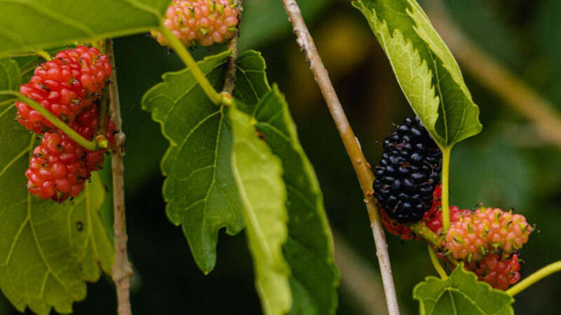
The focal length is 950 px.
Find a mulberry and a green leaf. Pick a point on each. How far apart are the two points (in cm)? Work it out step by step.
Mulberry: at (408, 172), depth ≈ 20.7 cm
Green leaf: at (197, 159), depth ≈ 21.1 cm
Offset across the image ≈ 4.6 cm
Depth offset = 21.1 - 20.7 = 0.4 cm
Straight-line distance = √(offset across the image² + depth offset²) = √(4.6² + 0.4²) = 4.6 cm
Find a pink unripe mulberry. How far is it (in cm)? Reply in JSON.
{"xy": [487, 234], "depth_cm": 20.0}
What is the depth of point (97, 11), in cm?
17.4
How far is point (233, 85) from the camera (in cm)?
21.7
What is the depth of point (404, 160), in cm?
20.8
